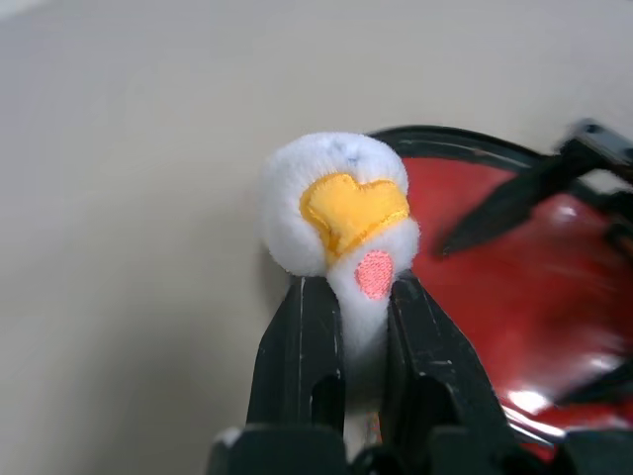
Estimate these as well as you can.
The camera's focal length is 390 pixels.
What's the 3D distance the surface at (528, 450) to the surface at (532, 342), in inches?
~5.2 inches

Could you tell me how far apart the surface at (395, 224) and the surface at (350, 223) really are, in inches?
~0.4 inches

Estimate the true distance between the surface at (319, 199) and the surface at (520, 367). I need it in inches.
~5.2 inches

Answer this for the image: the surface at (319, 199) closer to the camera than the surface at (532, 342)?
Yes

camera to the surface at (434, 374) distance pls
I need it in inches.
~2.4 inches

